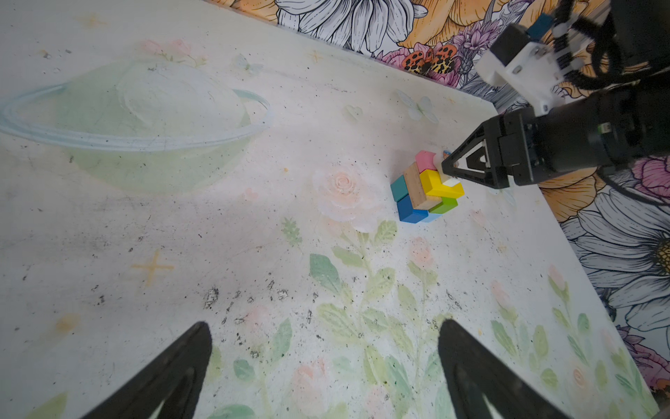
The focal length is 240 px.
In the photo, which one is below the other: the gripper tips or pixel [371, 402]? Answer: Pixel [371, 402].
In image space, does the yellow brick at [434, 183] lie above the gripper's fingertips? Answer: Yes.
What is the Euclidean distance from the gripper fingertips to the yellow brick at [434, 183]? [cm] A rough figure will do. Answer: Approximately 27 centimetres.
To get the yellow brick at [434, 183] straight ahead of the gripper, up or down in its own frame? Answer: Down.
